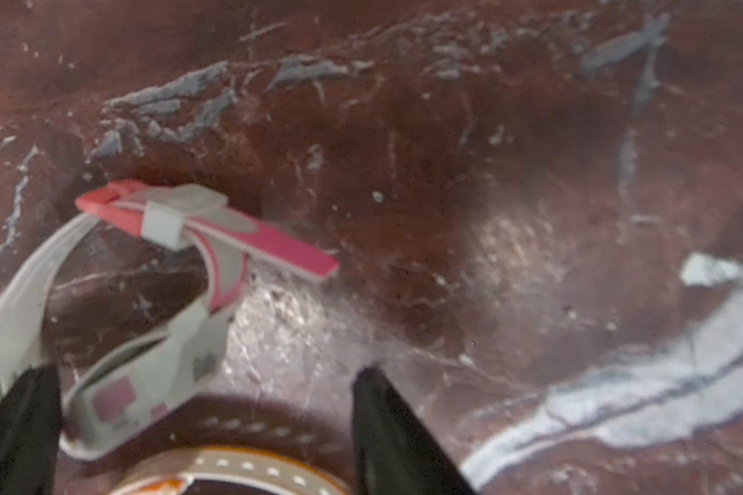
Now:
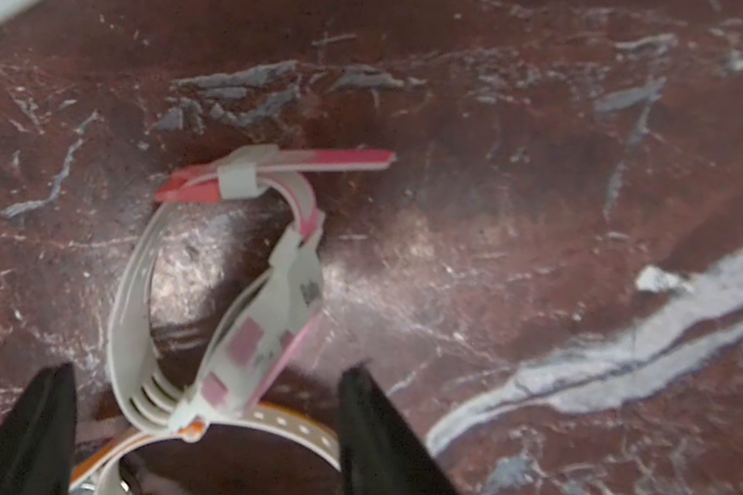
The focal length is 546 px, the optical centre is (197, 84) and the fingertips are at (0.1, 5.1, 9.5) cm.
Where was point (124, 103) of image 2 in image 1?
[61, 133]
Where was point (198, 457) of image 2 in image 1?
out of view
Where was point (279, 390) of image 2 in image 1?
[273, 434]
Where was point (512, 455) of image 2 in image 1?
out of view
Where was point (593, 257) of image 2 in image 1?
[617, 250]
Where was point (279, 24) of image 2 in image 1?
[201, 24]
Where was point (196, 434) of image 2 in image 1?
[172, 492]
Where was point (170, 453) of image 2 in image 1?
out of view
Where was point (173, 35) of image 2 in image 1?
[96, 53]
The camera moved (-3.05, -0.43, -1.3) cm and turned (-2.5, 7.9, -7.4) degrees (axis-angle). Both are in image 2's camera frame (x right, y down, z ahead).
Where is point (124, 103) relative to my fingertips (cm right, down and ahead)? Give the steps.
Same point in image 1: (61, 133)
Lens distortion: small
With the camera's turn undone = (61, 133) rotated by (2.5, -7.9, 7.4) degrees = (-26, 87)
Shift in x = -26 - 124 = -150 px
Pixels from centre = -26 - 197 = -223 px
Depth = (focal length * move right - pixels from centre * move ahead) / shift = (546 * (-3.05) - (-223) * (-1.3)) / (-150) = (-1665.3 - 289.9) / (-150) = -1955.2 / (-150) = 13.0 cm
Right of the camera = (x - centre x) * depth / focal length = (124 - 197) * 13.0 / 546 = -1.7 cm
Down from the camera = (y - centre y) * depth / focal length = (103 - 84) * 13.0 / 546 = 0.5 cm
Offset = (right, down, depth) - fingertips = (-1.7, 0.5, 13.0) - (0.1, 5.1, 9.5) = (-1.8, -4.6, 3.5) cm
Between the fingers? no
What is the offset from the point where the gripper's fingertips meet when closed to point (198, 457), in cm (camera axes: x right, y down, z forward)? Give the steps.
Same point in image 1: out of view, so can't triangulate
Depth by eye: about 14.6 cm
Right of the camera: about 0.0 cm
Down from the camera: about 9.3 cm
Offset = (right, down, depth) - fingertips = (0.0, 9.3, 14.6) - (0.1, 5.1, 9.5) = (-0.1, 4.2, 5.1) cm
Between the fingers? no
